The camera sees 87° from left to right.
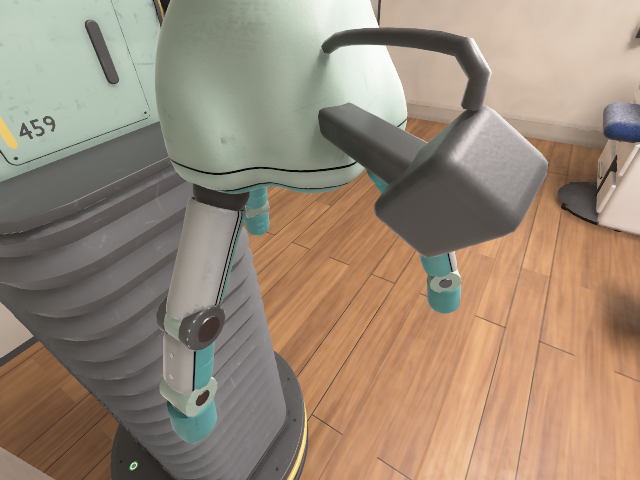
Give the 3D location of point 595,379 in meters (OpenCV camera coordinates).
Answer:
(1.053, 0.533, 1.283)

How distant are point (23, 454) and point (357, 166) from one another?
1657 mm

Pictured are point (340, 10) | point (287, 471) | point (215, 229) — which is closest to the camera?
point (340, 10)

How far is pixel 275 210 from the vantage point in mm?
2257

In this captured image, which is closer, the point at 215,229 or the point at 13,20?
the point at 215,229

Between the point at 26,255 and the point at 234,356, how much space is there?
1.293 feet

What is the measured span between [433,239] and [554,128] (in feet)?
11.72

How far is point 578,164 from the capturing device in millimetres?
2593

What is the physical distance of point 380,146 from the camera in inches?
2.87

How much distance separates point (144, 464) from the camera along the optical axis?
89.7 centimetres

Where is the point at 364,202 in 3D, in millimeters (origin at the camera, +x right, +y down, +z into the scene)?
(304, -256, 2292)

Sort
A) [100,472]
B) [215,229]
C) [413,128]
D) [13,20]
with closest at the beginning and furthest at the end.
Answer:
1. [215,229]
2. [13,20]
3. [100,472]
4. [413,128]

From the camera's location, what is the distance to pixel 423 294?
5.386 ft

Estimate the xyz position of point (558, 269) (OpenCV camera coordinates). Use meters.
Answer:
(1.235, 0.153, 1.738)

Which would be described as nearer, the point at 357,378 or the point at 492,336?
the point at 357,378

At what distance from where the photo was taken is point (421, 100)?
3.37 metres

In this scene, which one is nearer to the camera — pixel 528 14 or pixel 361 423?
pixel 361 423

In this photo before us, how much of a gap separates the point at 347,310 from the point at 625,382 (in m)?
1.09

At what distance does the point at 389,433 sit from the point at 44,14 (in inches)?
52.05

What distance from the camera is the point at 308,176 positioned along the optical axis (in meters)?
0.10

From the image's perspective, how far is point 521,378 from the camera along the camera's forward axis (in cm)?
129.7

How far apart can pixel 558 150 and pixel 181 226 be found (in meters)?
3.28

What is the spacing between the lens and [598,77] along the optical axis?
8.423ft
